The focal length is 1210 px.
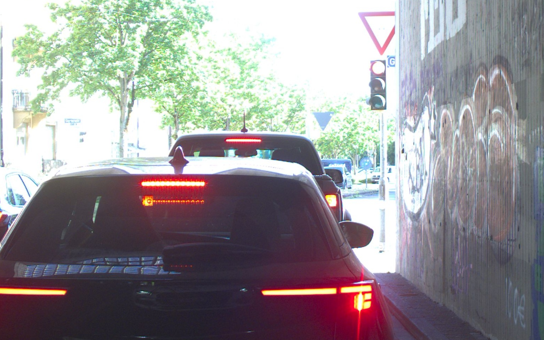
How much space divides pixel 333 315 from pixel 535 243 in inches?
169

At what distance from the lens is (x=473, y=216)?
10.9 metres

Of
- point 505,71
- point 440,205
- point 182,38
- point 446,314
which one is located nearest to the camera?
point 505,71

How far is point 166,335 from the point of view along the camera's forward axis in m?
4.27

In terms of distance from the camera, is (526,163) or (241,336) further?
(526,163)

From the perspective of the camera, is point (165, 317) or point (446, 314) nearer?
point (165, 317)

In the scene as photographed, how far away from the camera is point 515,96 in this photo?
29.8ft

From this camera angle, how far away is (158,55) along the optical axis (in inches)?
2236

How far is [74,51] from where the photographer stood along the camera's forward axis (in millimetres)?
56186

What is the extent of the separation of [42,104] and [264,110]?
73.0ft

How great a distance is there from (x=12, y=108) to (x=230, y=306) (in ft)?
191

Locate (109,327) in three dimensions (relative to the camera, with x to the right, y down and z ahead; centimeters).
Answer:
(-58, 56, 432)

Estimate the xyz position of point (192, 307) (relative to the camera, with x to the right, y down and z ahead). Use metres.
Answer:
(-0.28, 0.49, 4.34)

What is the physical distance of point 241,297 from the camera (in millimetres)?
4291

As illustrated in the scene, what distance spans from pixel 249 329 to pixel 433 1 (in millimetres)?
9578

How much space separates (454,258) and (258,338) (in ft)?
25.6

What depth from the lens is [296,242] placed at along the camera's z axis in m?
4.76

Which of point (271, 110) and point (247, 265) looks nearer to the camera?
point (247, 265)

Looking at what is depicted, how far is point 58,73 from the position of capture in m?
58.9

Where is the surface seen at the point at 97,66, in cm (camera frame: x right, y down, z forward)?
(-765, -451, 5327)

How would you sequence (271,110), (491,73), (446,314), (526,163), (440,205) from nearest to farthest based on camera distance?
(526,163), (491,73), (446,314), (440,205), (271,110)

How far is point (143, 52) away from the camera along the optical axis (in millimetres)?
54061

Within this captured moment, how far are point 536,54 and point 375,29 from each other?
1115 centimetres
